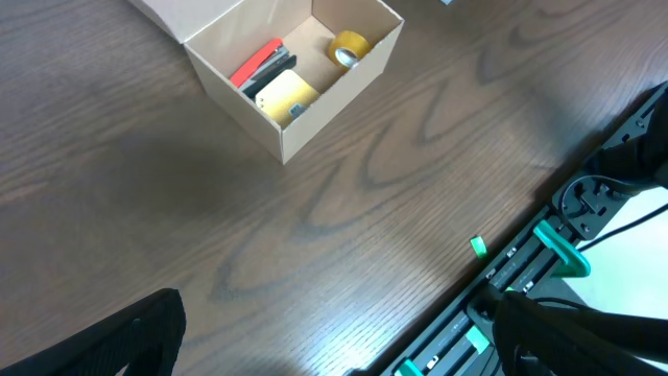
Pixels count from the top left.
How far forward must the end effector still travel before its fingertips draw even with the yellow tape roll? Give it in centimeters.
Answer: 37 centimetres or so.
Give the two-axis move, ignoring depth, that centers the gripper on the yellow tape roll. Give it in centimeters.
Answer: Go 1 centimetre to the right and 5 centimetres up.
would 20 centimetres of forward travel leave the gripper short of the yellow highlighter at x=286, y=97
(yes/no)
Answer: Yes.
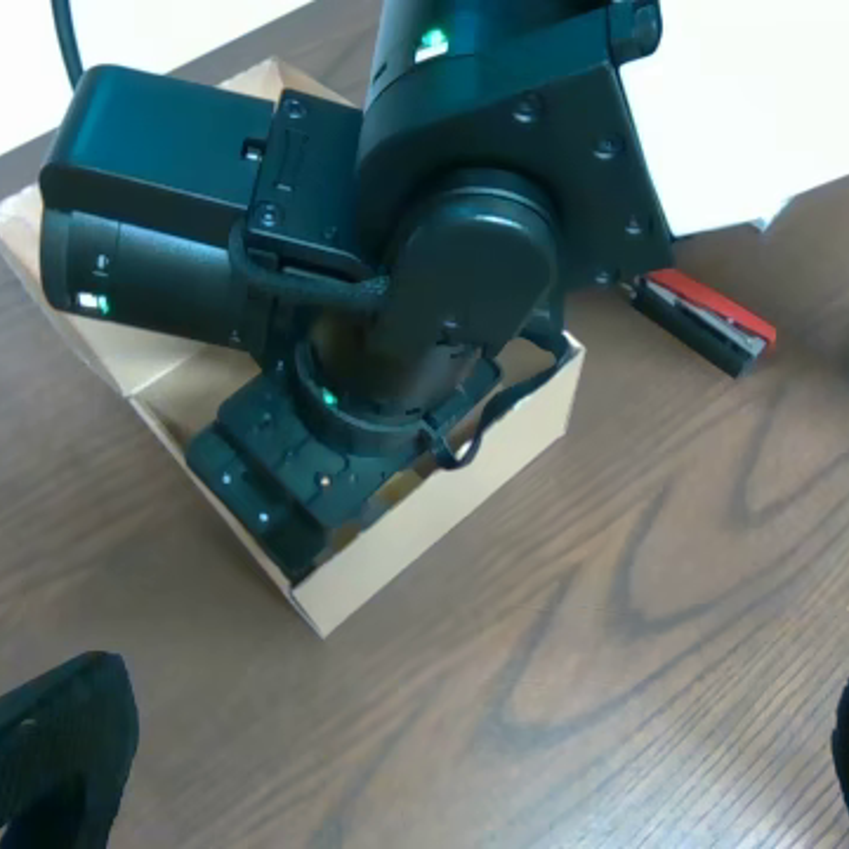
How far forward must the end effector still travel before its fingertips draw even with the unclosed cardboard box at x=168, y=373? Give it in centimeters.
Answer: 29 centimetres or so.
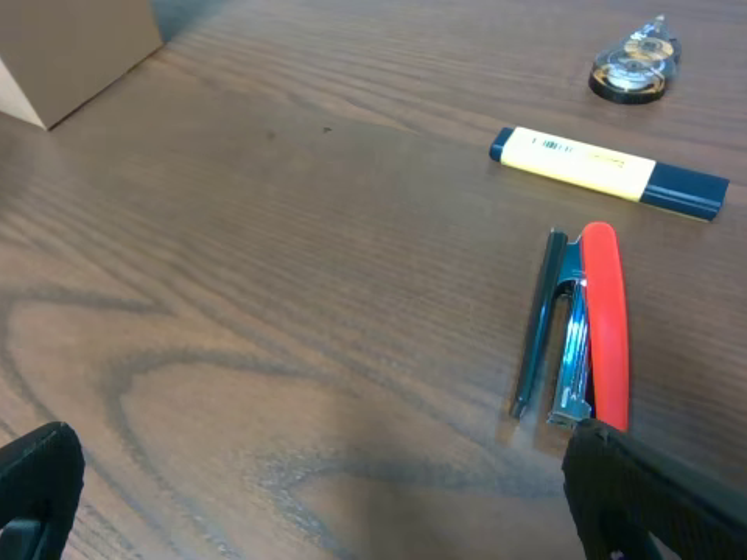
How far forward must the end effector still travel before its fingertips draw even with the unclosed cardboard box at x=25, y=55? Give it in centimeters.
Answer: 31 centimetres or so.
